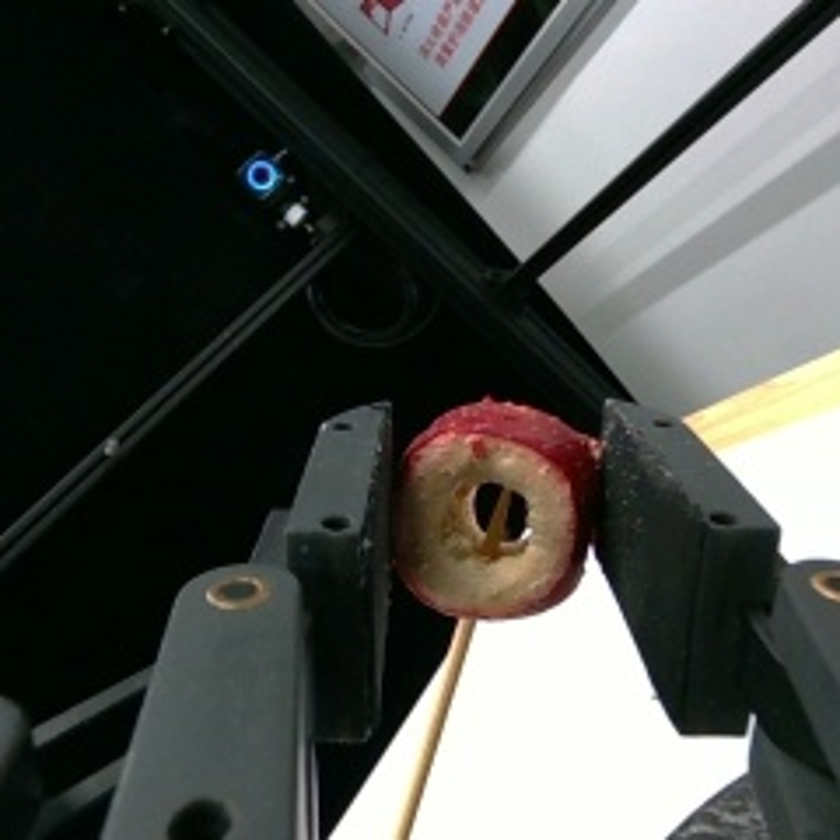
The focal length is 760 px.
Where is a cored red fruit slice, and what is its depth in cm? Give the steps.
Pixel: (495, 446)
Edges: (482, 618), (509, 402)
Span in the image = √((509 - 482)² + (618 - 402)²) = 218 px
True span ≈ 2.5 cm
Distance = focal length × true span / span in the image = 760 × 2.5 / 218 = 8.7 cm
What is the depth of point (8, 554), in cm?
107.3
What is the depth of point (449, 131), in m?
1.551
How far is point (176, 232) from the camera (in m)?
1.361
